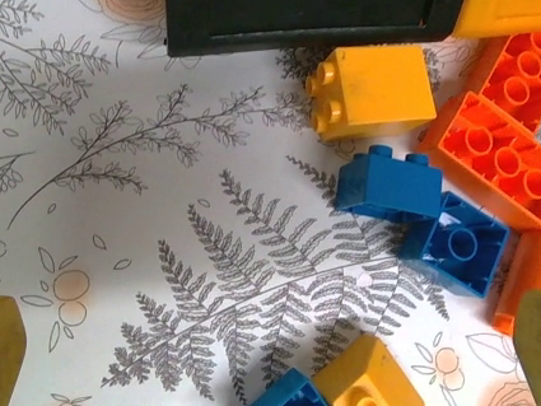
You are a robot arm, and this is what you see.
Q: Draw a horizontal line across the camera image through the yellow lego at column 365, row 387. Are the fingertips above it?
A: yes
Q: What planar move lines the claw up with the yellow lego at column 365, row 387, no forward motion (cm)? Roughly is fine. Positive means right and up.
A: +3, -8
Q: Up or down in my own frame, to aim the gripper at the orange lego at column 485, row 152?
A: down
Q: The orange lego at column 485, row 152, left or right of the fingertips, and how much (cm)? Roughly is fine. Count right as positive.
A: +9
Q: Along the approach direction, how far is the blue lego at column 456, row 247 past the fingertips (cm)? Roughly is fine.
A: 9
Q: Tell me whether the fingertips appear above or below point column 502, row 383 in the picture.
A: above
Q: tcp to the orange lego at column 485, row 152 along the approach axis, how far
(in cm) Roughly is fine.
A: 12
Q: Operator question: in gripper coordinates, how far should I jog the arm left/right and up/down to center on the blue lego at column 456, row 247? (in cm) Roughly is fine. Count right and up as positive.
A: +8, -6
